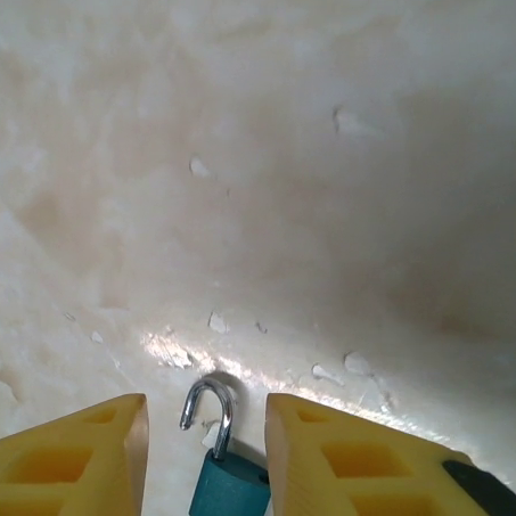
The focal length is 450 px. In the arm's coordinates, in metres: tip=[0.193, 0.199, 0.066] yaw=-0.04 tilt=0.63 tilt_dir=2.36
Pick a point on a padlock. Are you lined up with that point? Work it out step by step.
Padlock: at (229, 483)
Spot straight below the gripper: (291, 348)
Error right in the picture ≈ -0.018 m
Error up in the picture ≈ -0.045 m
Picture right, in the arm's axes = (cos(yaw), sin(yaw)) = (cos(-0.04), sin(-0.04)) = (0.999, -0.040)
Picture up, in the arm's axes = (-sin(yaw), cos(yaw)) = (0.040, 0.999)
Move = error right * picture right + error up * picture up = -0.018 * (0.999, -0.040) + (-0.045) * (0.040, 0.999) = (-0.020, -0.044) m
Goal = tip + move = (0.193, 0.199) + (-0.020, -0.044) = (0.173, 0.155) m
Distance to move = sqrt((-0.020)^2 + (-0.044)^2) = 0.048 m
Lined up (within 0.02 m)? 0.048 >= 0.02, so no
